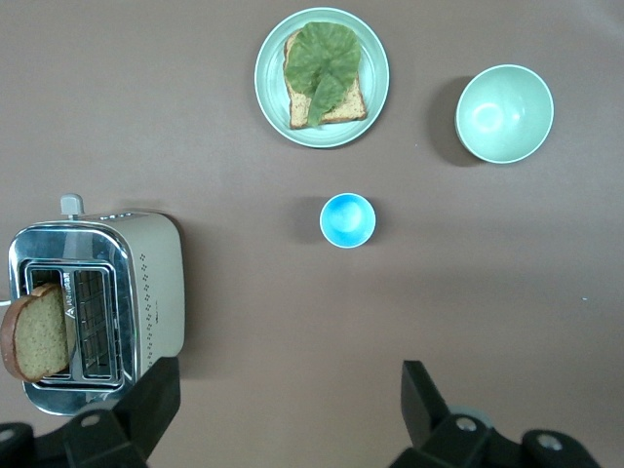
- Work out how the tool tip must move in its own frame to touch the toaster. I need it in inches. A rough figure will do.
- 9 in to the left, 0 in up, 11 in forward.
